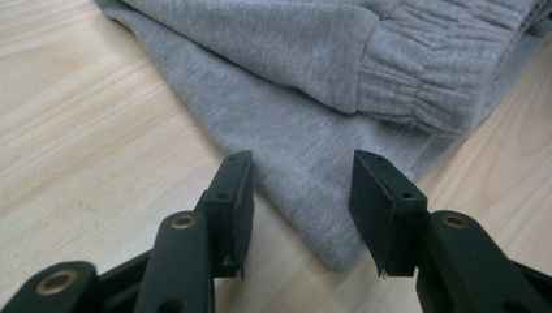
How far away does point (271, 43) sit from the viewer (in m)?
0.11

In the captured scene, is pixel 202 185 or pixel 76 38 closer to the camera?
pixel 202 185

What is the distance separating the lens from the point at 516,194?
0.13 m

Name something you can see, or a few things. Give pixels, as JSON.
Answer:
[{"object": "elastic waistband", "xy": [428, 85]}]

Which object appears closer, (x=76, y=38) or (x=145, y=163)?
(x=145, y=163)

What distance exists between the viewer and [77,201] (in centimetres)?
10.6

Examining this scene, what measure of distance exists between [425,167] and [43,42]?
0.606 ft

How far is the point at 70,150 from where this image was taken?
114 millimetres

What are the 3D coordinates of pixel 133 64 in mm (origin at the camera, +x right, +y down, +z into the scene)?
(-69, -45, 136)

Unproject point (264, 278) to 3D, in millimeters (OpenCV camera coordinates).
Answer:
(-4, 44, 102)

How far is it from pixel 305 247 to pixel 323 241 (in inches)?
0.44

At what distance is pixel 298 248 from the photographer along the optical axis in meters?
0.11

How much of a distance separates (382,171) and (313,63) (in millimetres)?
48

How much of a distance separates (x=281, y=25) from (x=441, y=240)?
9.9cm

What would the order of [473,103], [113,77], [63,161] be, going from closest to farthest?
[473,103] < [63,161] < [113,77]

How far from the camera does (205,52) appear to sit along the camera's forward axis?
12.3 centimetres

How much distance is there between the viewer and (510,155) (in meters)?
0.14

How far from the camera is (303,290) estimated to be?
0.335 feet
